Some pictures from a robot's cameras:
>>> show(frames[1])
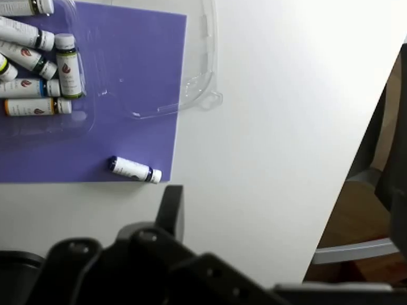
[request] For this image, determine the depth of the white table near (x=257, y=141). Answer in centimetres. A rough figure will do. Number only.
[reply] 62
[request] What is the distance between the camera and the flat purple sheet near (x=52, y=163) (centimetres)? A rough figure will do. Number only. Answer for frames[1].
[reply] 56
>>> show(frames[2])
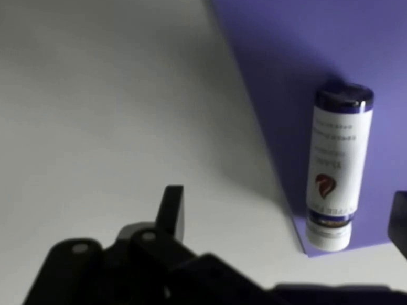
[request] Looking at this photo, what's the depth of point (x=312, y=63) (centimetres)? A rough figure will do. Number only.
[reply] 17
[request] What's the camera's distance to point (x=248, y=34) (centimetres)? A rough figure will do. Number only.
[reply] 17
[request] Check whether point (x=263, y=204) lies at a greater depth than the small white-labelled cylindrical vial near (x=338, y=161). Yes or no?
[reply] yes
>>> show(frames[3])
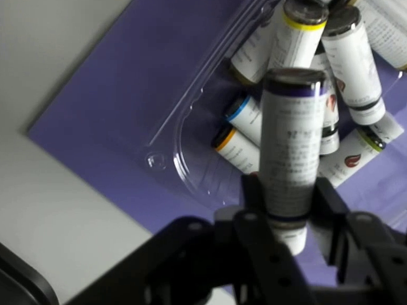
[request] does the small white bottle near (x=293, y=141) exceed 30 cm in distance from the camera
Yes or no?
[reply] no
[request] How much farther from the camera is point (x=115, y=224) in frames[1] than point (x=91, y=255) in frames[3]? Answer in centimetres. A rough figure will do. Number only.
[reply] 26
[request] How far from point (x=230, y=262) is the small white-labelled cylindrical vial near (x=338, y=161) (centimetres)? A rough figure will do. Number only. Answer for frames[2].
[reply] 10
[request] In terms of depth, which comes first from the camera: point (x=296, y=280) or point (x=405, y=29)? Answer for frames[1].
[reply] point (x=405, y=29)
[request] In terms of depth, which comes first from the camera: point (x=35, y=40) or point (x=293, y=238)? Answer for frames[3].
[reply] point (x=293, y=238)
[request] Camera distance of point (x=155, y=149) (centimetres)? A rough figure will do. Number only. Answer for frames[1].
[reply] 59
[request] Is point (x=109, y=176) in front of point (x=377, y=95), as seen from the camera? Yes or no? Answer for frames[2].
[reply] no
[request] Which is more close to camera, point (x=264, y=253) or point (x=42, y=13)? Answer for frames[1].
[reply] point (x=42, y=13)
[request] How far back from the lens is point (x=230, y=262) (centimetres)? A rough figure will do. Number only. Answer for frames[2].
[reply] 23
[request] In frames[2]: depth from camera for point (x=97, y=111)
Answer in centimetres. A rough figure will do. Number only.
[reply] 20
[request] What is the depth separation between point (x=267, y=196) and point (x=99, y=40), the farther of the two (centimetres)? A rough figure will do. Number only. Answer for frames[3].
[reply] 12
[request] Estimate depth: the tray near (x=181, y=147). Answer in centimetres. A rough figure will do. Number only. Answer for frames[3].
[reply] 31
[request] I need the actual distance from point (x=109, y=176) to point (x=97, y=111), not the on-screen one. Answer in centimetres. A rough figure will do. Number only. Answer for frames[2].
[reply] 4
